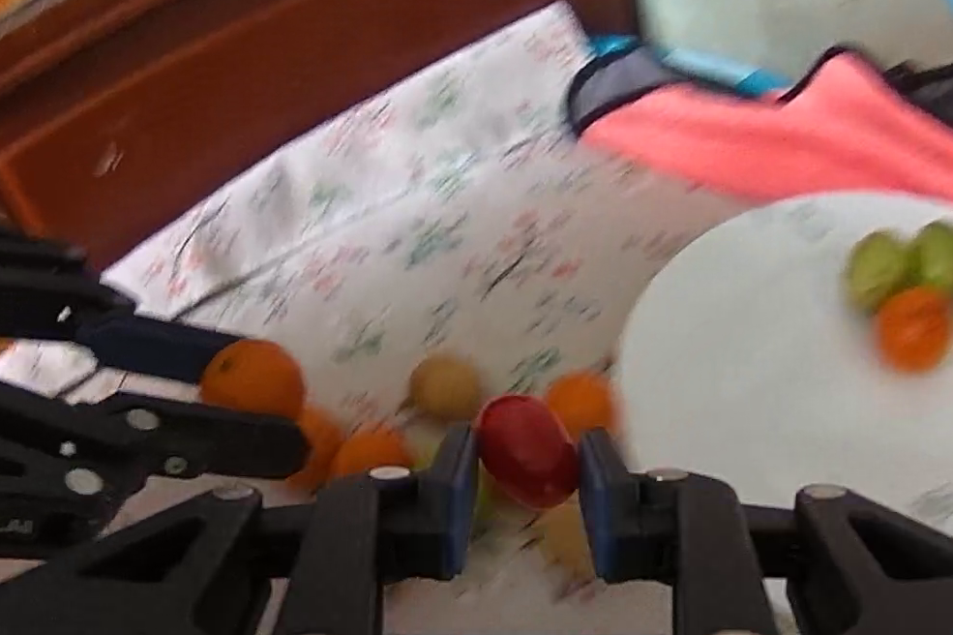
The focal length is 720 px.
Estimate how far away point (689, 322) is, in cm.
27.6
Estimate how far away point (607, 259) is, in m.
0.328
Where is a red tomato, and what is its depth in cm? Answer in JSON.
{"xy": [524, 444], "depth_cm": 14.4}
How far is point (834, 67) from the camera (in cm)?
33.8
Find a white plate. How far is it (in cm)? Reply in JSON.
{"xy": [751, 379], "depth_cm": 25.5}
